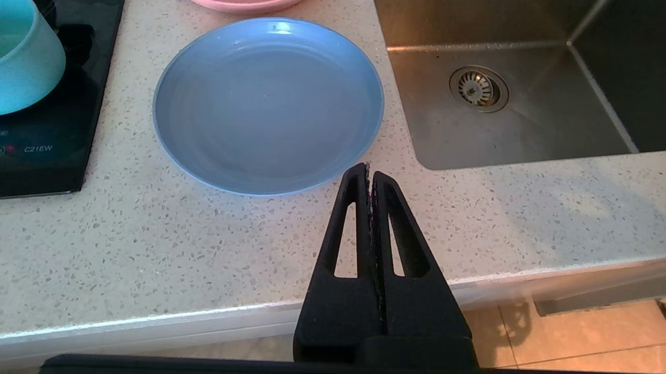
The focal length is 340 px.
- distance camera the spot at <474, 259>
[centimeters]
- I'd estimate 26.2cm.
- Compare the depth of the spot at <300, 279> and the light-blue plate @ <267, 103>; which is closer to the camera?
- The closer one is the spot at <300, 279>.
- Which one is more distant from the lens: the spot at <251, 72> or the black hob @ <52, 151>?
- Probably the spot at <251, 72>.
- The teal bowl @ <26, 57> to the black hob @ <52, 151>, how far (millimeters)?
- Approximately 75mm.
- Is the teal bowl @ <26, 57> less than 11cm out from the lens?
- no
